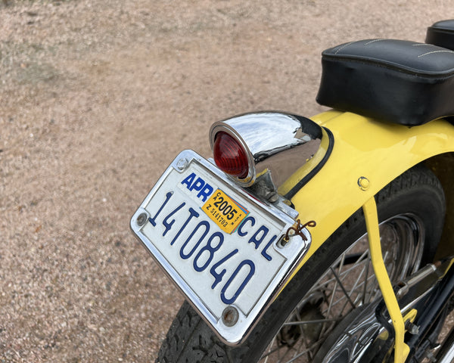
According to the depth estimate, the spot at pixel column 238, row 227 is 24in from the camera.
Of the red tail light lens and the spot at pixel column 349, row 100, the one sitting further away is the spot at pixel column 349, row 100.
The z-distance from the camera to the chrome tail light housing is 24in.
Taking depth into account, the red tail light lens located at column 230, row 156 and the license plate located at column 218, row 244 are 4in apart.
